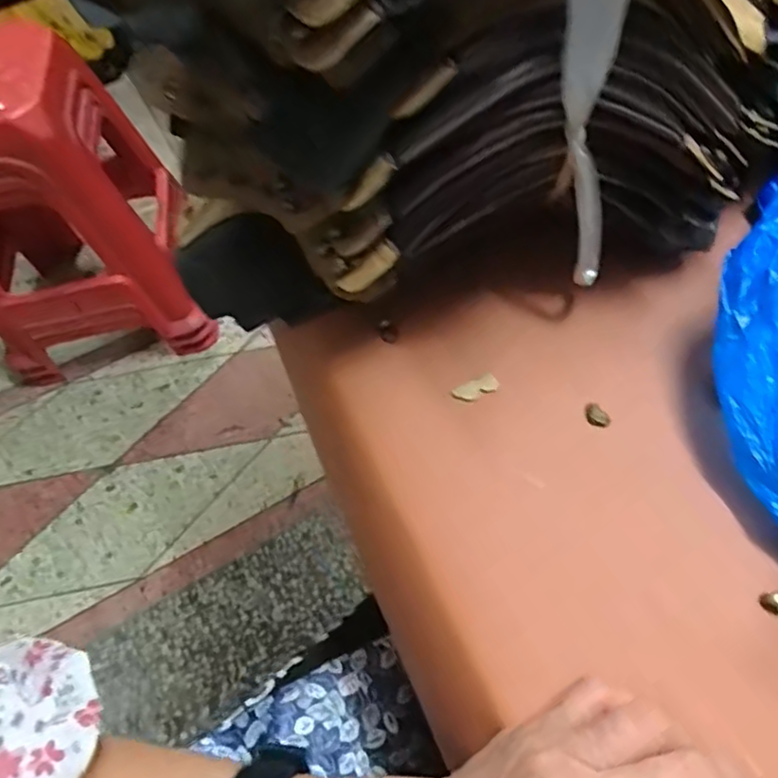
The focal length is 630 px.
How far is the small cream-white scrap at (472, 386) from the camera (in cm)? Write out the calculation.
Edges: (456, 399), (497, 379)
Actual size ~ 2.4 cm
Size in the image = sqrt((497 - 456)**2 + (399 - 379)**2) = 46 px
Depth = focal length * actual size / size in the image = 630 * 2.4 / 46 = 32.9 cm
